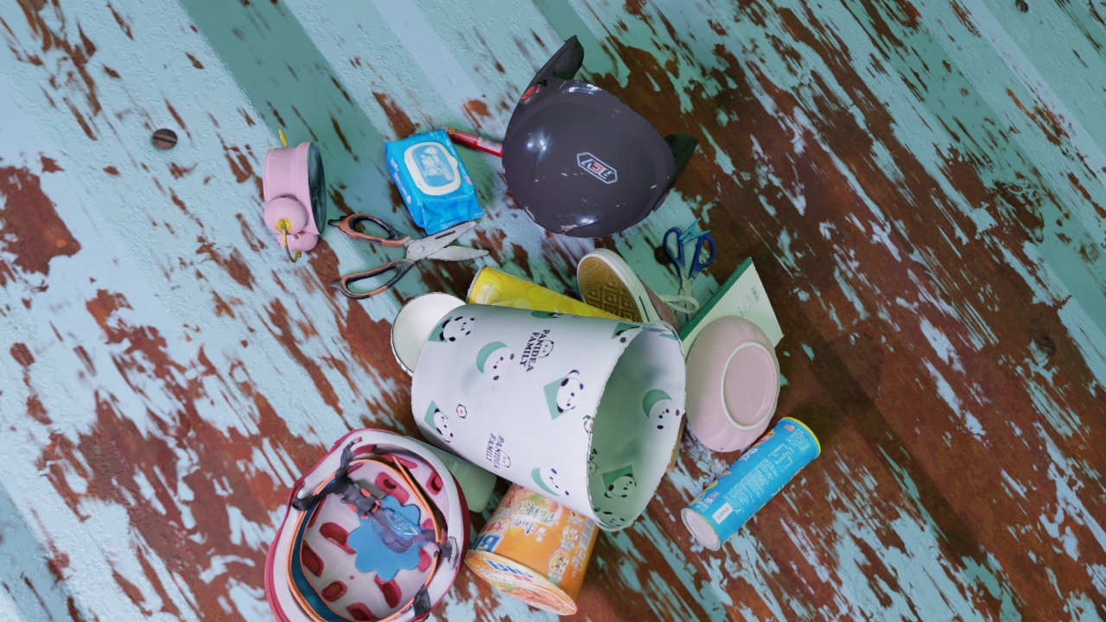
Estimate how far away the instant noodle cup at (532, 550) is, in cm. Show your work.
Edges: (466, 554), (577, 609)
True size ~ 15.0 cm
Apparent size = sqrt((577 - 466)**2 + (609 - 554)**2) = 124 px
Focal length ~ 790 px
Depth = focal length * true size / apparent size = 790 * 15.0 / 124 = 95.6 cm
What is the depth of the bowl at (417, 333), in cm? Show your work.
Edges: (451, 294), (399, 366)
True size ~ 11.5 cm
Apparent size = sqrt((451 - 399)**2 + (366 - 294)**2) = 89 px
Depth = focal length * true size / apparent size = 790 * 11.5 / 89 = 102.1 cm
